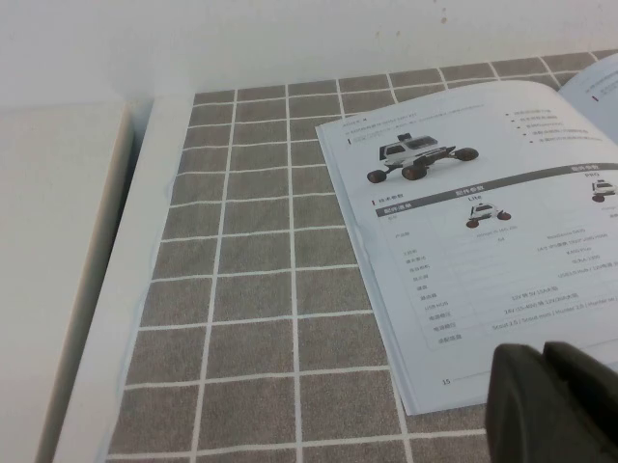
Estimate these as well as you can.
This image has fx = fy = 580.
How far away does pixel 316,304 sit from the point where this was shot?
about 355 millimetres
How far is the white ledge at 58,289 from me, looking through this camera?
about 392 millimetres
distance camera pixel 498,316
about 326 millimetres
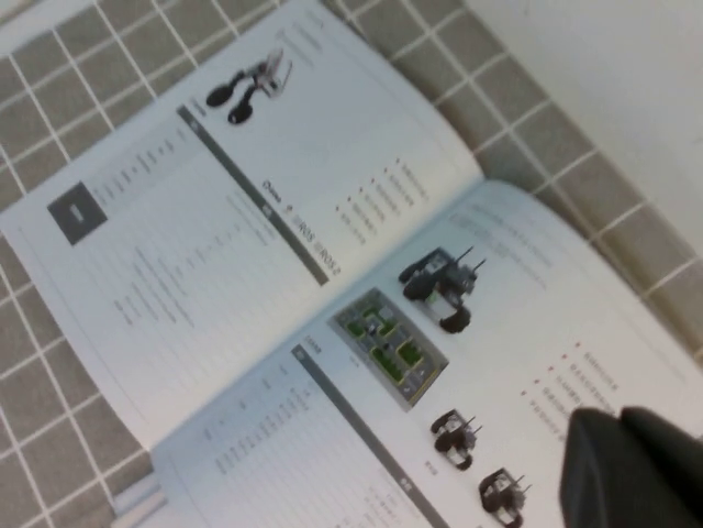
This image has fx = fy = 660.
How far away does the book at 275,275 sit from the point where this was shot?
about 443 millimetres
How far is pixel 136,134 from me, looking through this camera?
about 496 millimetres
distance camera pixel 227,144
about 478 millimetres
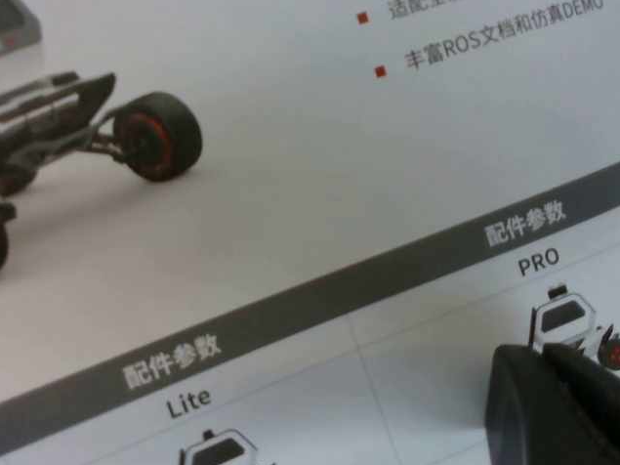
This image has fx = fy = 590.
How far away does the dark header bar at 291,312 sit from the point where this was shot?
about 108 millimetres
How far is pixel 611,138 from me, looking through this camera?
about 118 millimetres
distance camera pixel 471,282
about 113 millimetres
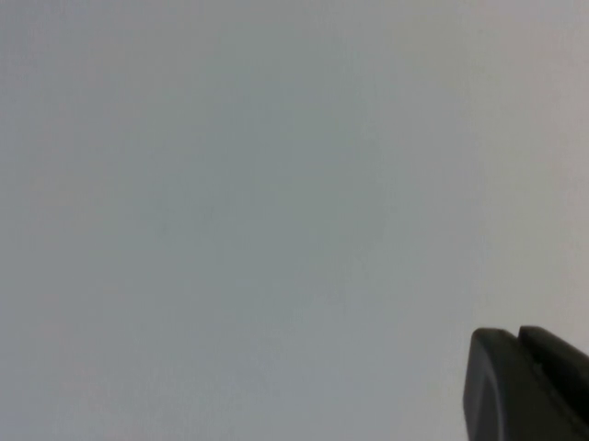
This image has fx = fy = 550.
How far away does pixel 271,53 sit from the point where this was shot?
about 410 millimetres
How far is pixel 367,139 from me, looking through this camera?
about 407 millimetres
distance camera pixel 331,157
about 409 millimetres
